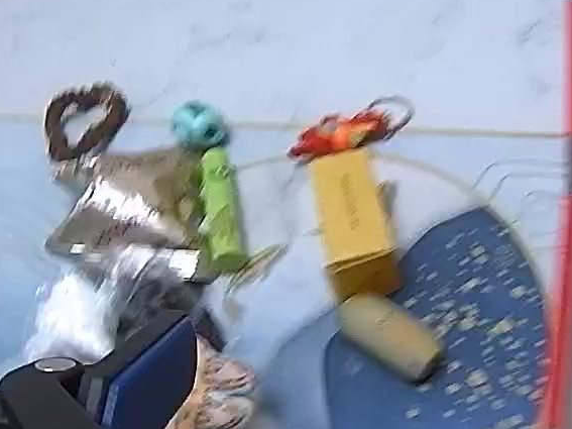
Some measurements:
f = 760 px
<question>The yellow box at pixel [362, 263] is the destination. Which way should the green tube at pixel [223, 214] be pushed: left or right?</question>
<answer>right</answer>
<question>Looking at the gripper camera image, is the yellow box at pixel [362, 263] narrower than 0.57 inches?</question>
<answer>nope</answer>
